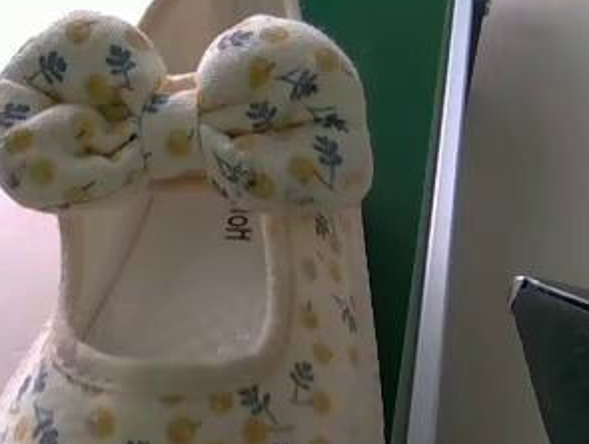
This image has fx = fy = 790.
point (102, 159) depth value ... 14 centimeters.
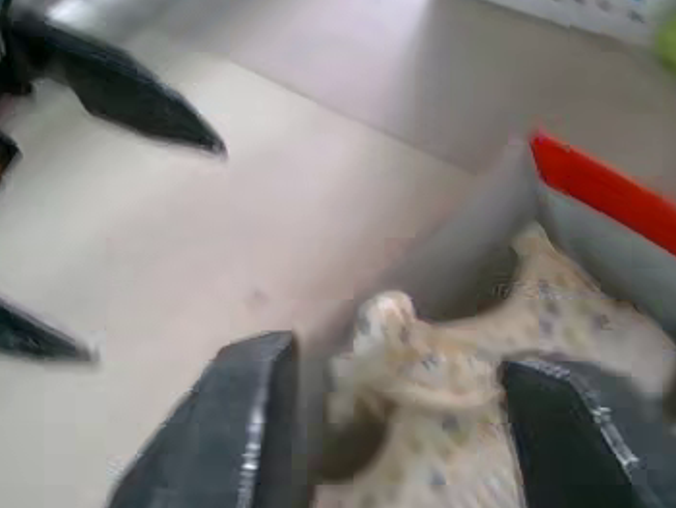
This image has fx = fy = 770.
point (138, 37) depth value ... 49 centimeters.
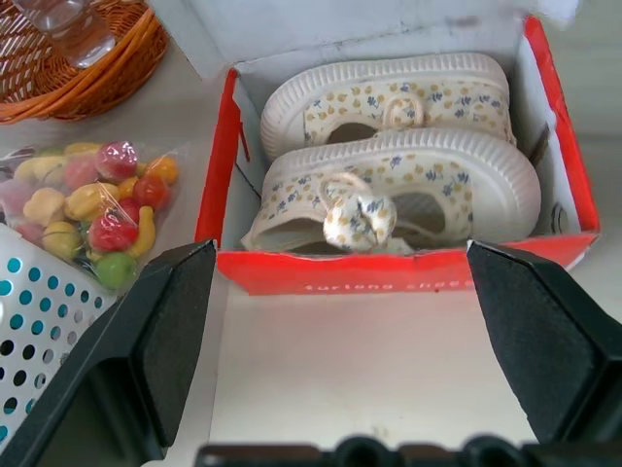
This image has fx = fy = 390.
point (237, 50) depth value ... 24 centimeters.
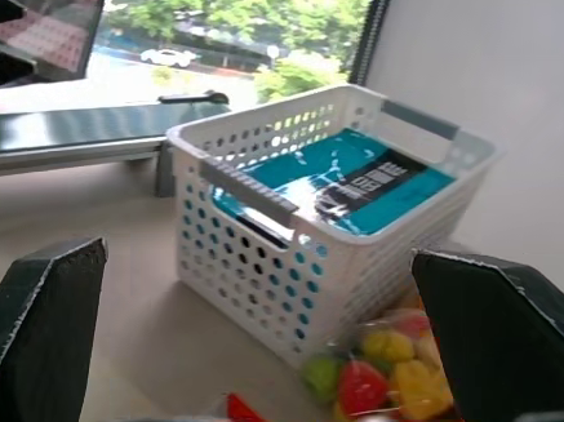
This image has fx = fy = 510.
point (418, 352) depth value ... 33 centimeters.
